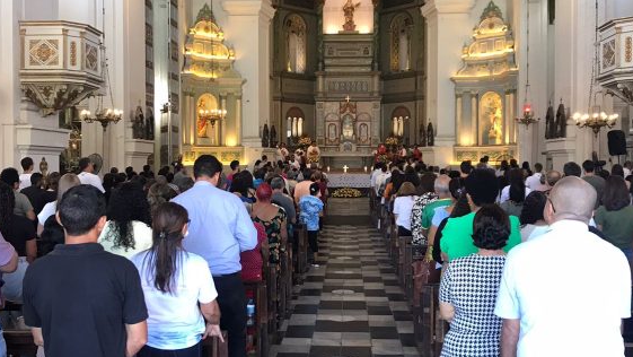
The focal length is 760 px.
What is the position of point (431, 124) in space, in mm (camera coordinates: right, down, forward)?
(3987, -1856, 26255)

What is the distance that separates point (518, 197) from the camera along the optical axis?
6799 mm

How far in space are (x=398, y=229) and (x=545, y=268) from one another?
8062mm

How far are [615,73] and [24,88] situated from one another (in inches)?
353

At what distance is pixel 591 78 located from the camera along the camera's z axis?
15.3 meters

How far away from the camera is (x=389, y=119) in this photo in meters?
33.6

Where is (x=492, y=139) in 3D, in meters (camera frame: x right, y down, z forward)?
(5.89, -1.30, 25.37)

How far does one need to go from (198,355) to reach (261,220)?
11.9 ft

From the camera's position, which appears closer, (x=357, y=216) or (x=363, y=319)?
(x=363, y=319)

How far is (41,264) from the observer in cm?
293

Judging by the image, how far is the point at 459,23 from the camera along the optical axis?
25675 millimetres

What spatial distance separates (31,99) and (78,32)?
131 cm

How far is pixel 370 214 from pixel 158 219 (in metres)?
16.9

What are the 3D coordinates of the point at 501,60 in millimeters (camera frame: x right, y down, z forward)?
(5960, -3797, 24424)

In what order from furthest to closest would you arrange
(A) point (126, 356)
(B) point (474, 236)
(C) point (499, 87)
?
(C) point (499, 87) → (B) point (474, 236) → (A) point (126, 356)

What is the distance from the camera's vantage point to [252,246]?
16.8 feet

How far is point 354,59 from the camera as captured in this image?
1303 inches

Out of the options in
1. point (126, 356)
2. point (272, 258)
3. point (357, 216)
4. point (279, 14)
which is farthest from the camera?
point (279, 14)

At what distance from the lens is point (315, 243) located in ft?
43.6

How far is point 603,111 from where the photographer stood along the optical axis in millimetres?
15229

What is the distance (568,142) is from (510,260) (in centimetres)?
1425

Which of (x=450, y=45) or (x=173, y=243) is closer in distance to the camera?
(x=173, y=243)

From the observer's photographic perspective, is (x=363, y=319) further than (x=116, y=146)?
No
